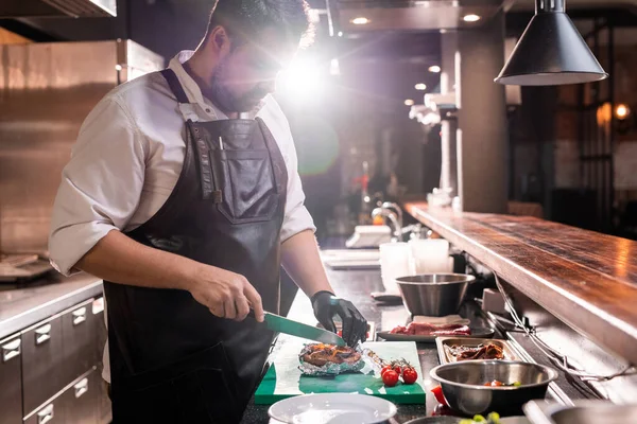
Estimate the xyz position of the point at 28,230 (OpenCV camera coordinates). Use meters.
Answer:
(-1.92, 0.12, 5.00)

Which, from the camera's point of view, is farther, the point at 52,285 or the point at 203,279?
the point at 52,285

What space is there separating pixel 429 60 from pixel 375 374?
283 inches

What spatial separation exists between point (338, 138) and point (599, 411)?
1006cm

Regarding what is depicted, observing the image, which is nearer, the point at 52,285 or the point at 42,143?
the point at 52,285

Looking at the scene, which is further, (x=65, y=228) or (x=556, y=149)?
(x=556, y=149)

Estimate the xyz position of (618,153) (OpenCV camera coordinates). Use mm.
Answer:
(4802, -943, 12102)

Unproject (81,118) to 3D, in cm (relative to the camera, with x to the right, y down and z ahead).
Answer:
(-154, -61, 491)

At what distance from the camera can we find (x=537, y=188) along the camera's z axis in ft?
38.2

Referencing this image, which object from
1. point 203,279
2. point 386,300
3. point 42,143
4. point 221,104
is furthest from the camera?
point 42,143

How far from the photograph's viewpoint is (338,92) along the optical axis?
11.2 metres

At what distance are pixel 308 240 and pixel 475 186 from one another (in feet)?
10.8

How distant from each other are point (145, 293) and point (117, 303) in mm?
112

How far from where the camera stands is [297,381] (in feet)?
6.51

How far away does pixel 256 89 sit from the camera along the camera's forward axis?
2.24m

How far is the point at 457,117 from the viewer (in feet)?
19.4

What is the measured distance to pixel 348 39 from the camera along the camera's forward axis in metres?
8.27

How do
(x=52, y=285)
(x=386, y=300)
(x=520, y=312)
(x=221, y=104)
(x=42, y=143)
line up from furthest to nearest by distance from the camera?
(x=42, y=143) → (x=52, y=285) → (x=386, y=300) → (x=520, y=312) → (x=221, y=104)

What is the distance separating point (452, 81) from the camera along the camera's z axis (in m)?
7.36

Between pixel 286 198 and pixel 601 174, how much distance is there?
9466 mm

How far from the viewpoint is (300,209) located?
260 cm

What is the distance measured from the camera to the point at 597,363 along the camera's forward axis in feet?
6.40

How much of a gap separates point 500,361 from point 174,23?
21.9 feet
